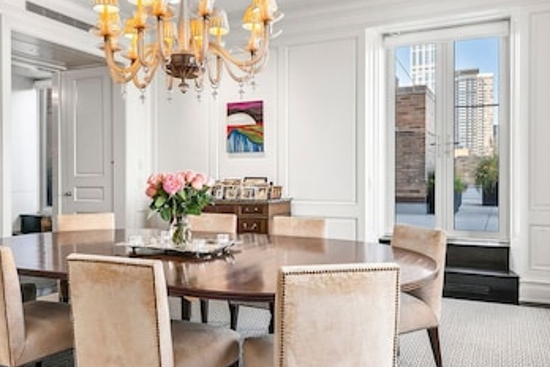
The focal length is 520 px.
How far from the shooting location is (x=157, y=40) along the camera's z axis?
2.95 metres

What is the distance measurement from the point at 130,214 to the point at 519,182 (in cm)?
421

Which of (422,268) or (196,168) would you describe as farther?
(196,168)

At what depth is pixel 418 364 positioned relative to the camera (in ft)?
10.4

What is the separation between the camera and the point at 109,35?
310 cm

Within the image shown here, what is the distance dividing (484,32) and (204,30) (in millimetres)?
3359

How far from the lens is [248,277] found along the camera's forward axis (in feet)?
7.16

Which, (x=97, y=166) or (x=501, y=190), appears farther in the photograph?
(x=97, y=166)

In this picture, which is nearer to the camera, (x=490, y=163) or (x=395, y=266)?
(x=395, y=266)

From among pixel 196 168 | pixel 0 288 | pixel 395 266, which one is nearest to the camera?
pixel 395 266

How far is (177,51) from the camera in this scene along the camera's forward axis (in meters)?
2.96

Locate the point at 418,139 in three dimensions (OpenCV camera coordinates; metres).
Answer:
(1.51, -0.46, 5.48)

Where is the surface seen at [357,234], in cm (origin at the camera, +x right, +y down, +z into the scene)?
(86, 53, 536)

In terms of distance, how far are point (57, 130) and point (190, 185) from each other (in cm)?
454

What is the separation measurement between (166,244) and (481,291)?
3179mm

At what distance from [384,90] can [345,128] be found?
2.17ft

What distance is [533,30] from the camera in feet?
15.0

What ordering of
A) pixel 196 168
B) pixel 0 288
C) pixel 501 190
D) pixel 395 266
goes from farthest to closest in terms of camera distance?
pixel 196 168
pixel 501 190
pixel 0 288
pixel 395 266

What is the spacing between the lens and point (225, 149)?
6.03 metres

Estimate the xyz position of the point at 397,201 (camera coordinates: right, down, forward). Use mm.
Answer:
(1320, 195, 5592)

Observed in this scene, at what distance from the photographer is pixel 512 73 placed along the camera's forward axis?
4789 millimetres

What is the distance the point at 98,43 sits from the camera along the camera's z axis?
18.8 ft

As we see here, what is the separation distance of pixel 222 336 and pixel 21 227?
22.1 ft
